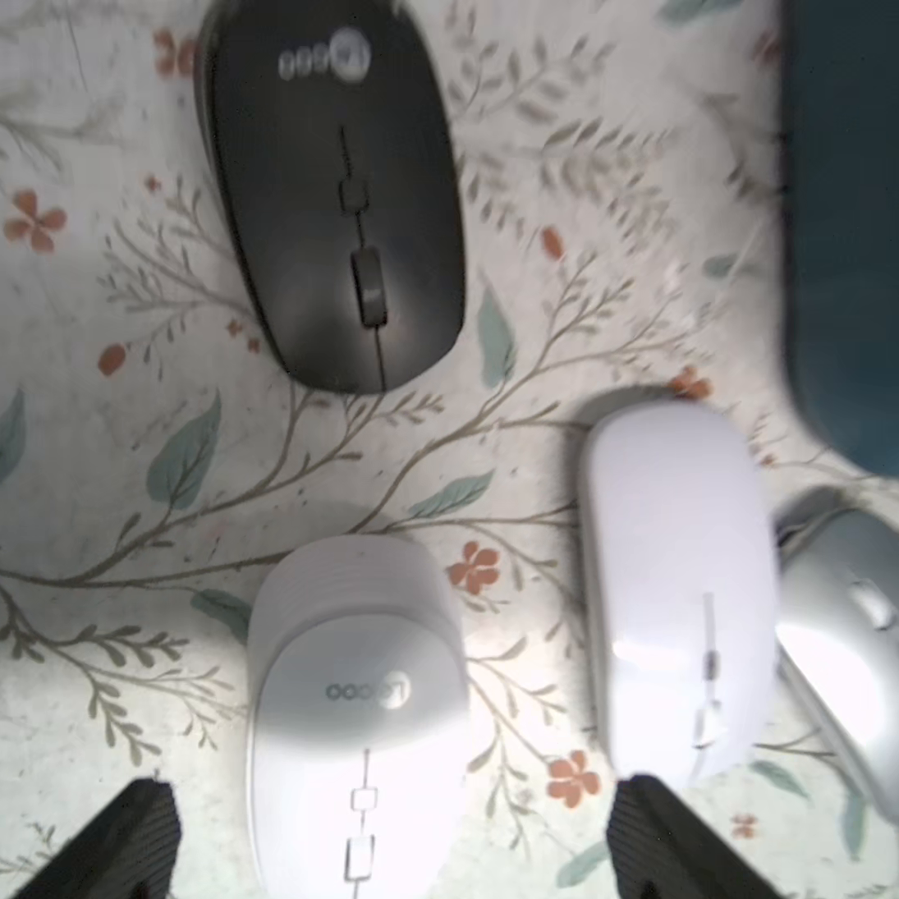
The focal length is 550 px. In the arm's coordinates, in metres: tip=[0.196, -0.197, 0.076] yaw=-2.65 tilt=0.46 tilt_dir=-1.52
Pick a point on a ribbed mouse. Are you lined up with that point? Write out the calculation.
Ribbed mouse: pixel (360, 726)
Where the gripper would land: (352, 712)
Offset right in the image ≈ 0.003 m
Offset up in the image ≈ -0.004 m
Image right, in the arm's axes = (cos(yaw), sin(yaw)) = (cos(-2.65), sin(-2.65)) = (-0.882, -0.472)
Image up, in the arm's axes = (-sin(yaw), cos(yaw)) = (0.472, -0.882)
Move = offset right · image right + offset up · image up = 0.003 · (-0.882, -0.472) + (-0.004) · (0.472, -0.882) = (-0.005, 0.002) m
Goal = tip + move = (0.196, -0.197) + (-0.005, 0.002) = (0.191, -0.195) m
Length of the move = √((-0.005)² + 0.002²) = 0.005 m
Lined up (within 0.02 m)? 0.005 < 0.02, so yes
